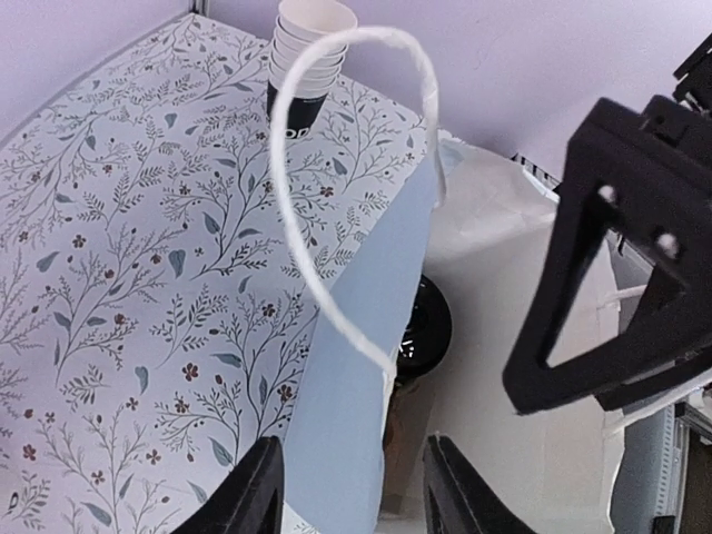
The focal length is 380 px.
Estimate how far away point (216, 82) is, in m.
0.53
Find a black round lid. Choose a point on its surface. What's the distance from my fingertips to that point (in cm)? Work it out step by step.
Where the fingertips would meet: at (353, 453), depth ≈ 9.4 cm
Black round lid: at (428, 330), depth ≈ 29.0 cm
Ahead = object depth - fingertip depth = 29.0 - 9.4 = 19.6 cm
Right of the fingertips ≈ 5.9 cm
Down from the fingertips ≈ 0.2 cm
Straight-line distance = √(ahead² + right² + down²) = √(19.6² + 5.9² + 0.2²) = 20.5 cm
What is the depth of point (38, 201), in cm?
35.3
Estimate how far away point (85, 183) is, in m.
0.39
